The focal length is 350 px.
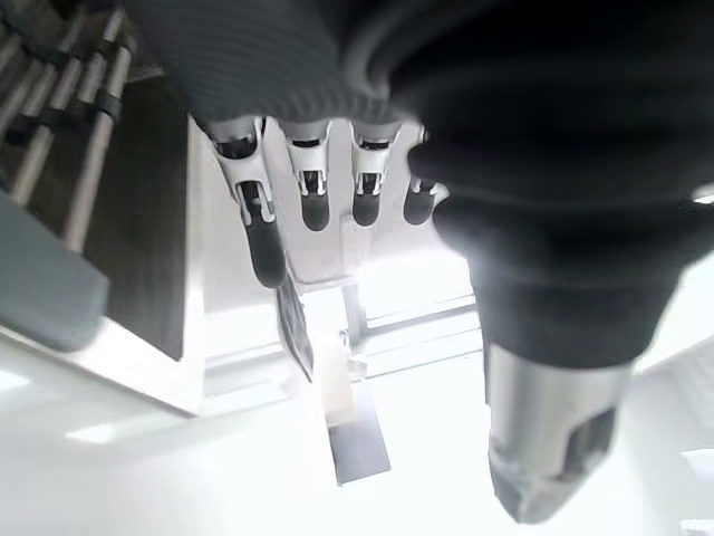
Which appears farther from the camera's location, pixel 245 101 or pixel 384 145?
pixel 384 145

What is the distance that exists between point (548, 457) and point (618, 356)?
0.074ft

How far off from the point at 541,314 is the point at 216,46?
0.08 metres

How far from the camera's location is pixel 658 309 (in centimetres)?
6.1

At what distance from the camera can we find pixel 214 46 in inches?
2.53

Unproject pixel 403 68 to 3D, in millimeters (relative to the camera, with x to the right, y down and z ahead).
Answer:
(6, -37, 59)

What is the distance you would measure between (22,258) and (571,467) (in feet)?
0.42

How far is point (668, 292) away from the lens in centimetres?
6.0

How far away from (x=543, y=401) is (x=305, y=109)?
0.249ft

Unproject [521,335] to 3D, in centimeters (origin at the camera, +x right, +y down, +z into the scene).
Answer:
(3.2, 1.0, 7.1)

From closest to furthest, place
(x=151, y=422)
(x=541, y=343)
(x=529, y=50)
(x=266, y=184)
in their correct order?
1. (x=529, y=50)
2. (x=541, y=343)
3. (x=266, y=184)
4. (x=151, y=422)

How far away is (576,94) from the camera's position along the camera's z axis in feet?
0.16

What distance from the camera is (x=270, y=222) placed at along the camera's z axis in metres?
0.12

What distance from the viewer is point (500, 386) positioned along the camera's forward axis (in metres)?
0.07

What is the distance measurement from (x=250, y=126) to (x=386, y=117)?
1.32 inches

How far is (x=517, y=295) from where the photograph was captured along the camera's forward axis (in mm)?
71

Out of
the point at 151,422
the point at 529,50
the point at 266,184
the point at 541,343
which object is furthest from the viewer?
the point at 151,422

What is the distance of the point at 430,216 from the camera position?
188 mm

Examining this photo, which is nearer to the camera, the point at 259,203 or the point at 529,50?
the point at 529,50

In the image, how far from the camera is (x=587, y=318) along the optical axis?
0.210 ft

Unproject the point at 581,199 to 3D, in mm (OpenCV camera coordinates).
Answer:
(34, -14, 56)

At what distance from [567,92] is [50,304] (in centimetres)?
11.8

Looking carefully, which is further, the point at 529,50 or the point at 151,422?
the point at 151,422
